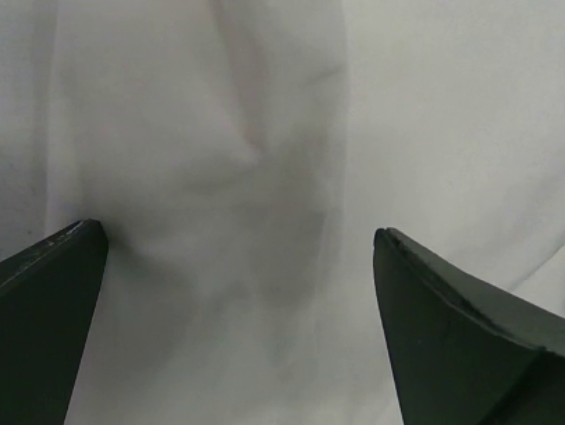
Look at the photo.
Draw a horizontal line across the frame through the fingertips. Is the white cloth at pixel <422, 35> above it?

Yes.

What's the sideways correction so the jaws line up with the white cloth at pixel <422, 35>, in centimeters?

It comes to 6.1 cm right.

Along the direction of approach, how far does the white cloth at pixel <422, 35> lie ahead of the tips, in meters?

Looks like 0.075 m.

